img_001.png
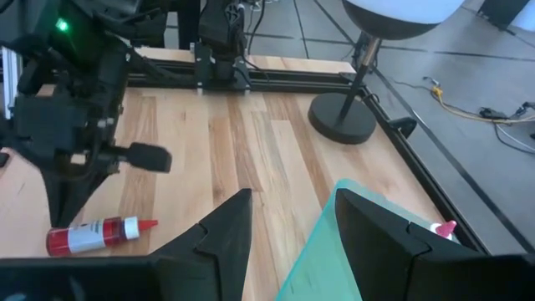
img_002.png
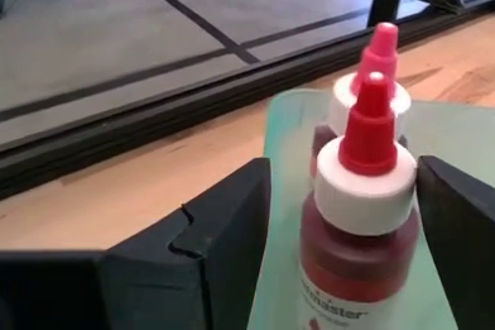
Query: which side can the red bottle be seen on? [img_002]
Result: right
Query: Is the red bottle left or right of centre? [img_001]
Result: left
